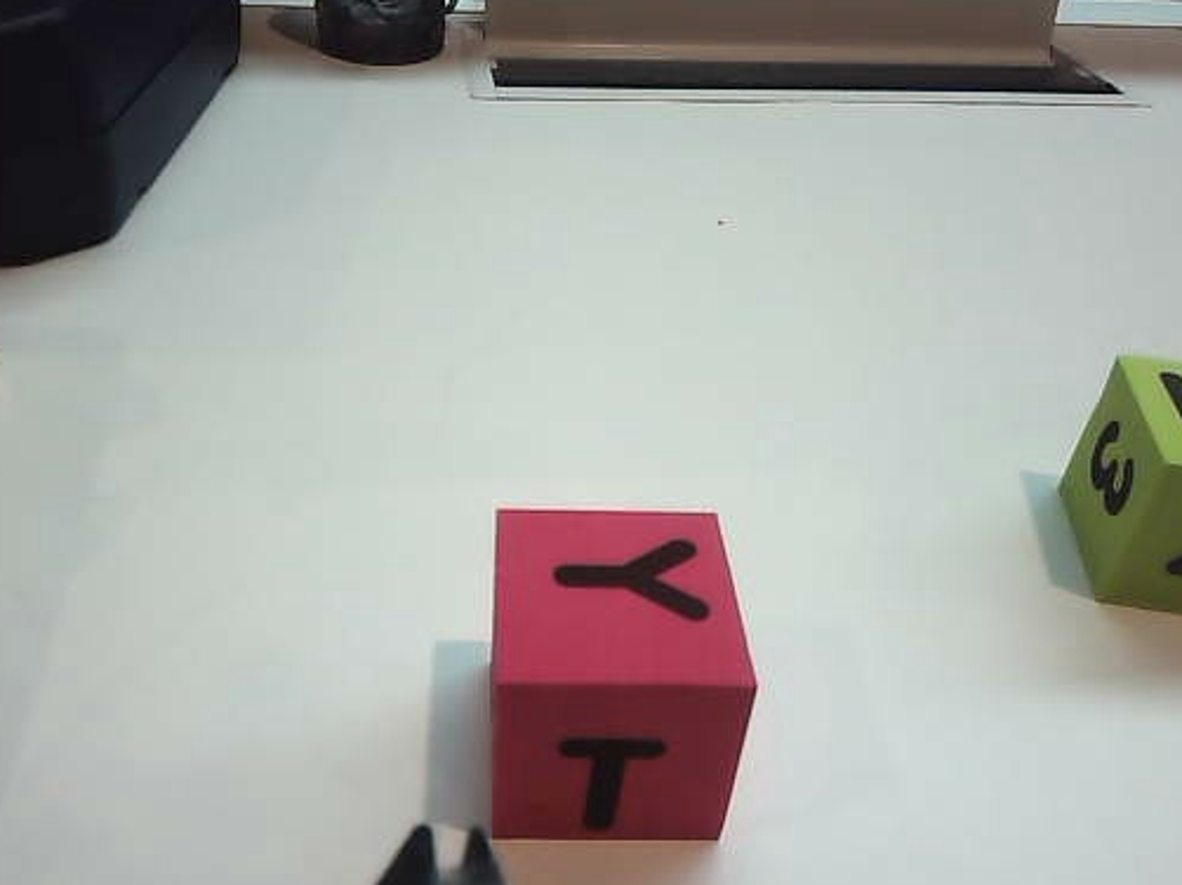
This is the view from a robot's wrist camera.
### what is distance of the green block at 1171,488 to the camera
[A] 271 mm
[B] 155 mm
A

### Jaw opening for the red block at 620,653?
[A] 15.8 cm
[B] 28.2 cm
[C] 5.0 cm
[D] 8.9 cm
C

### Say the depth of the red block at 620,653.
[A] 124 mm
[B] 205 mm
B

